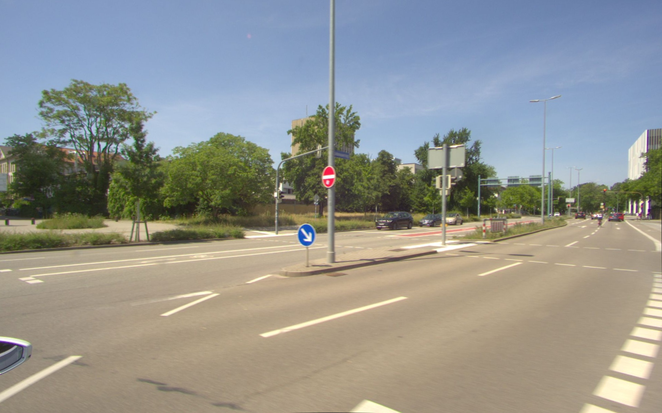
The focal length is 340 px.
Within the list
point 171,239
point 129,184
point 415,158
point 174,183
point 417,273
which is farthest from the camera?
point 415,158

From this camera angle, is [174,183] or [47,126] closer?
[174,183]

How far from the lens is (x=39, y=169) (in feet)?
143

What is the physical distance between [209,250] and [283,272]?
7776mm

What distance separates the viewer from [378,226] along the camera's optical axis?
31368 mm

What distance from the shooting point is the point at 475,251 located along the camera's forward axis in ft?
45.1

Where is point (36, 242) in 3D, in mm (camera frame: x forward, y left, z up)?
(15394, 13396, -1315)

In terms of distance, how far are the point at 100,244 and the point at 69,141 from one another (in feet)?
116

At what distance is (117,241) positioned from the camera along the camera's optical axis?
18186mm

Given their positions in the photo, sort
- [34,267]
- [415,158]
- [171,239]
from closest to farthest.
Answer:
[34,267], [171,239], [415,158]

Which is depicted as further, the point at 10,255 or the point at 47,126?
the point at 47,126

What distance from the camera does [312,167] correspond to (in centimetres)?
4404

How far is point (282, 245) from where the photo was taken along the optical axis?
56.1ft

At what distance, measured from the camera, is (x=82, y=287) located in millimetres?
7225

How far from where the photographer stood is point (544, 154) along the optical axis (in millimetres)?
33391

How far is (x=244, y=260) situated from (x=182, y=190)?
18.0 metres

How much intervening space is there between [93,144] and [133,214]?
48.4 ft

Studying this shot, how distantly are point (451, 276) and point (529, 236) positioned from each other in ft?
53.1

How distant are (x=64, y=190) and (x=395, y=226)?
40.5m

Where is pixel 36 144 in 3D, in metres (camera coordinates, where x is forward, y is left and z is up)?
(45.64, 39.81, 8.90)

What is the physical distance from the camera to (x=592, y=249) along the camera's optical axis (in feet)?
46.3

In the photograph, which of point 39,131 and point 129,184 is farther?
point 39,131

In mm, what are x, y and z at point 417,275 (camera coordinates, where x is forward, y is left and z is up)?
(8463, -2146, -1507)
